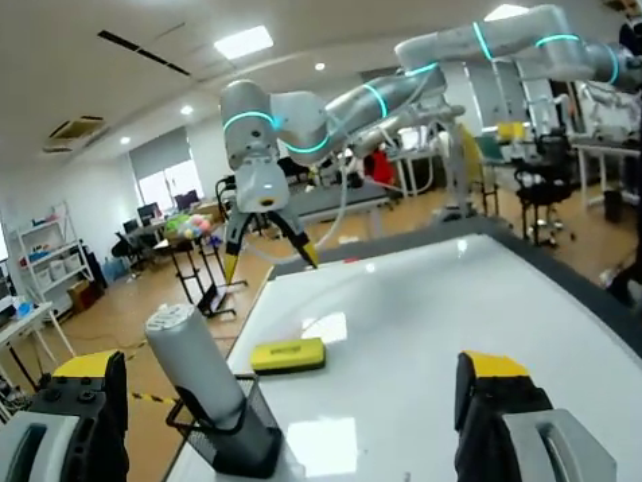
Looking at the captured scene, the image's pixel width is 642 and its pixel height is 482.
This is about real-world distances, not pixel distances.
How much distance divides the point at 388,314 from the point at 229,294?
2.56m

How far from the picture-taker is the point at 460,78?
14.220 ft

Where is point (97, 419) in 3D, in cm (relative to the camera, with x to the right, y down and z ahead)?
(-5.0, 4.3, 4.1)

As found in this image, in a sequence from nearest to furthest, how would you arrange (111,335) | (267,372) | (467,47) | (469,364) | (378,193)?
(469,364) < (267,372) < (467,47) < (378,193) < (111,335)

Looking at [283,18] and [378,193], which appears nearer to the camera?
[378,193]

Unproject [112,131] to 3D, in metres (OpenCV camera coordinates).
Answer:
(-3.270, -1.746, 3.380)

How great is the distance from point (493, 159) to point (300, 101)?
2264 mm

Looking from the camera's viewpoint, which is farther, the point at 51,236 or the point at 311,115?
the point at 51,236

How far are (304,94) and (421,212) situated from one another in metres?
3.46

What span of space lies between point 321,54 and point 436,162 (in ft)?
8.58

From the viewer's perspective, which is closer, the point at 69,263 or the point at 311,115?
the point at 311,115

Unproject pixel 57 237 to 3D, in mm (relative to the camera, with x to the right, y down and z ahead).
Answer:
(-4319, -20, 3198)

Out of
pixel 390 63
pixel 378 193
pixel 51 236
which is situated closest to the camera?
pixel 378 193

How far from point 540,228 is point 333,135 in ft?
7.83

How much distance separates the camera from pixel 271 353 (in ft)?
1.29

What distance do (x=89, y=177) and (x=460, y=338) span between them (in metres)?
5.96

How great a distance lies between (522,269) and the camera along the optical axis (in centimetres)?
45.9

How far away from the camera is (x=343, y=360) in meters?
0.39

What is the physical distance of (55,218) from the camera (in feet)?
10.09

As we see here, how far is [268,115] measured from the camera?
0.49 metres

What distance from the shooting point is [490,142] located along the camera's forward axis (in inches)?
83.22

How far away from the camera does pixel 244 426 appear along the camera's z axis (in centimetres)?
20.0

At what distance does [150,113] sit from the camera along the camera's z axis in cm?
345.2
